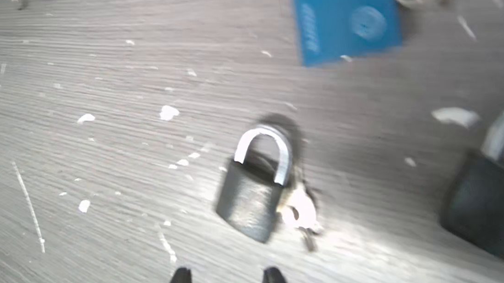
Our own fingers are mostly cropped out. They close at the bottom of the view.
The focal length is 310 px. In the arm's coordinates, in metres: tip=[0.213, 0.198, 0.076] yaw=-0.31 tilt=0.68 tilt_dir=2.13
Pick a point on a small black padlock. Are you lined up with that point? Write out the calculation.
Small black padlock: at (253, 186)
Where the gripper would land, going straight down: (294, 212)
Offset right in the picture: about -0.017 m
Offset up in the picture: about 0.013 m
Picture right, in the arm's axes = (cos(yaw), sin(yaw)) = (cos(-0.31), sin(-0.31)) = (0.952, -0.305)
Picture up, in the arm's axes = (-sin(yaw), cos(yaw)) = (0.305, 0.952)
Move = offset right * picture right + offset up * picture up = -0.017 * (0.952, -0.305) + 0.013 * (0.305, 0.952) = (-0.012, 0.018) m
Goal = tip + move = (0.213, 0.198) + (-0.012, 0.018) = (0.201, 0.216) m
Length of the move = sqrt((-0.012)^2 + 0.018^2) = 0.022 m
Lined up (within 0.02 m)? 0.022 >= 0.02, so no
